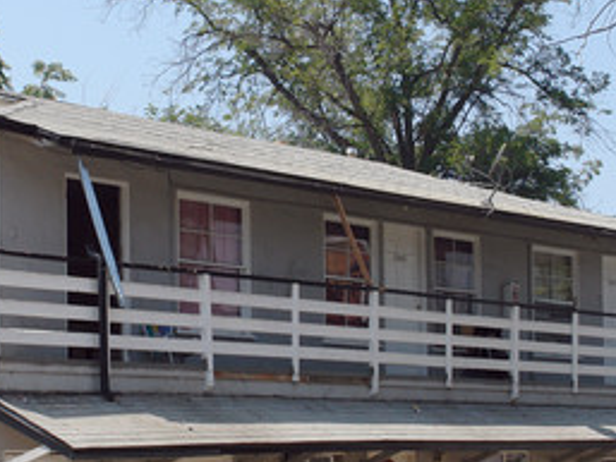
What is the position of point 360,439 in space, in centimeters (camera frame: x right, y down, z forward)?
(60, 235, 1703)

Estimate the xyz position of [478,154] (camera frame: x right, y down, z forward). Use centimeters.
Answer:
(447, -201, 4008)

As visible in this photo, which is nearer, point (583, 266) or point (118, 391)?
point (118, 391)

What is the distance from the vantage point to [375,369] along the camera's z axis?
19252 millimetres

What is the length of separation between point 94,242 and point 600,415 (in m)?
9.07

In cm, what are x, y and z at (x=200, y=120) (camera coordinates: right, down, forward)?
(-294, -300, 4133)

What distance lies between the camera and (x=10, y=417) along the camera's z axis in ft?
47.4

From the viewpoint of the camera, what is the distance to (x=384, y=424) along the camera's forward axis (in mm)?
18242

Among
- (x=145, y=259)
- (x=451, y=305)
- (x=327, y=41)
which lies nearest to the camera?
(x=145, y=259)

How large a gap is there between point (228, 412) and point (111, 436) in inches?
99.0

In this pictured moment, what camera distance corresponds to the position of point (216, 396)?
17.2 m

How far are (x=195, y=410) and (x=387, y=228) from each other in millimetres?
5852

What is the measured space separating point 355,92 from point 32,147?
79.6 feet

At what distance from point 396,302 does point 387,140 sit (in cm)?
2055

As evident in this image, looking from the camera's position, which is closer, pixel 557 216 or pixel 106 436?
pixel 106 436

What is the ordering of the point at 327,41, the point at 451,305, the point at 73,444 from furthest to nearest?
the point at 327,41
the point at 451,305
the point at 73,444

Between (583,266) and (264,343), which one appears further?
(583,266)

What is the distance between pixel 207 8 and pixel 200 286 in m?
24.5

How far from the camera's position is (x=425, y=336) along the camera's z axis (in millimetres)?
19914

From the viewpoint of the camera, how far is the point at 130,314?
1610 cm

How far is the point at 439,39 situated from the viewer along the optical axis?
40.3 metres

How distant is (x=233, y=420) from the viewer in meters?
16.5

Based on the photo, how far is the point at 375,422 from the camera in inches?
719
